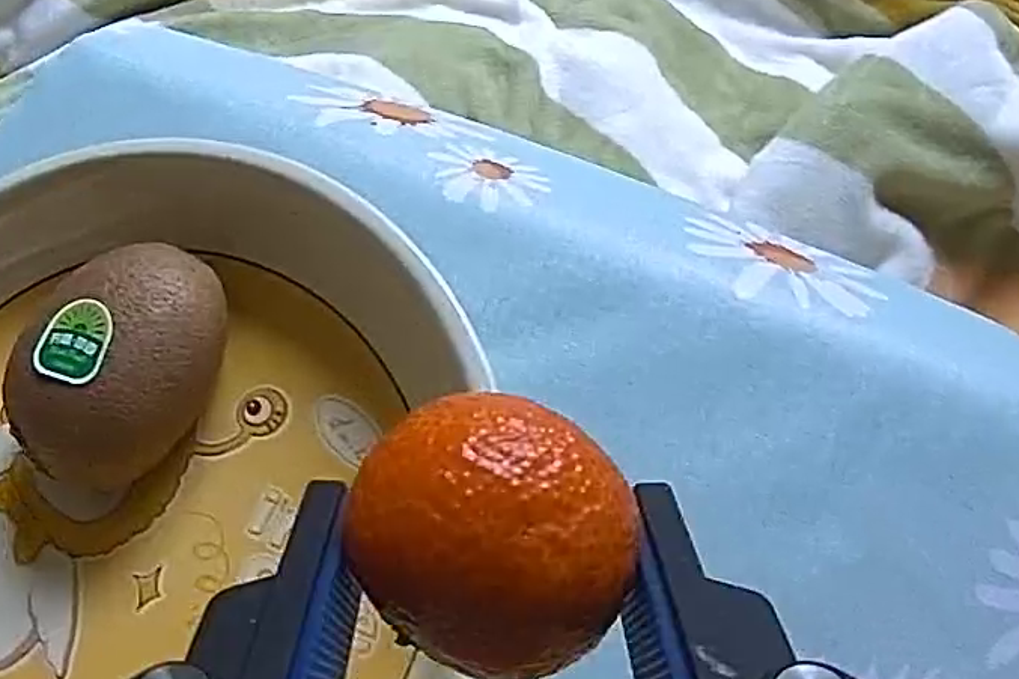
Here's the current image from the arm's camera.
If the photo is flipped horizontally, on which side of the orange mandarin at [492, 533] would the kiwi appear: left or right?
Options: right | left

right

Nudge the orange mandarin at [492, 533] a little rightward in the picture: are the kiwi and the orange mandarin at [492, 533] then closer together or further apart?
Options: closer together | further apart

further apart

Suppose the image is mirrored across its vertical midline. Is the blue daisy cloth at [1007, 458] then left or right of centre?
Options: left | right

left

